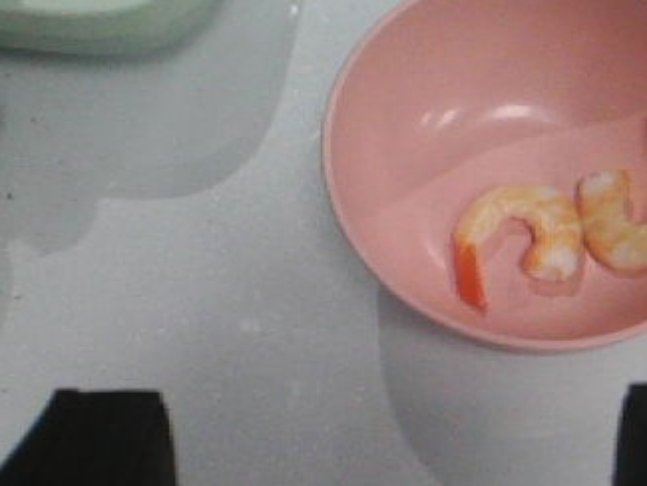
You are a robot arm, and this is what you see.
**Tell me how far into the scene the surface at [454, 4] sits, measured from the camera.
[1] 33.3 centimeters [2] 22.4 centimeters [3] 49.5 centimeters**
1

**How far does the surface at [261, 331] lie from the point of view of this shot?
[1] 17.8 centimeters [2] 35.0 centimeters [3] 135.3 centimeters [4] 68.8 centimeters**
2

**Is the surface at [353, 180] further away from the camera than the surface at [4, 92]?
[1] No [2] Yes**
1

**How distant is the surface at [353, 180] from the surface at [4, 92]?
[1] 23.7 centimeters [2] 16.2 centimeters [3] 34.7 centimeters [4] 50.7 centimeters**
2

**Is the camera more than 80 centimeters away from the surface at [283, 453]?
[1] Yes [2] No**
2

